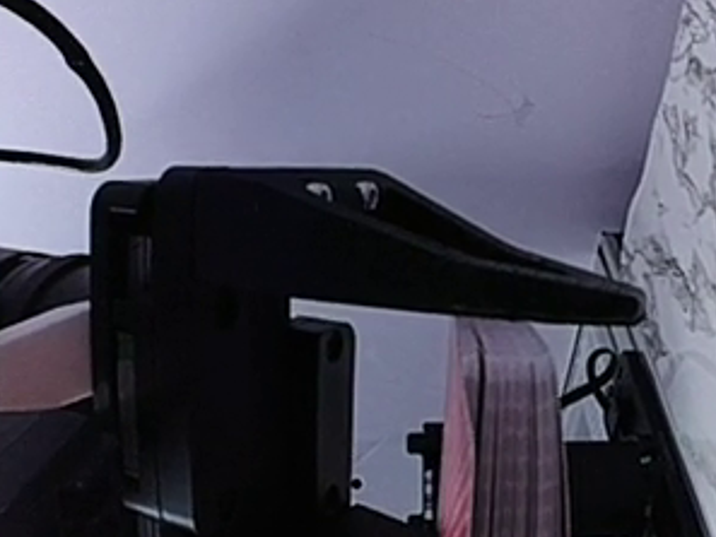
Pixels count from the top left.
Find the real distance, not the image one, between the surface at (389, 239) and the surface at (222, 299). 3.8 cm
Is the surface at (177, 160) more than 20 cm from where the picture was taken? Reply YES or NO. YES
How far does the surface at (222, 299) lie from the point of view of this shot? 15.9 cm
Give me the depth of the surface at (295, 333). 18.9 cm
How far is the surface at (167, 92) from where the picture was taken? 57.9 cm
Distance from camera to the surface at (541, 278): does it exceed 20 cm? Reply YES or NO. NO
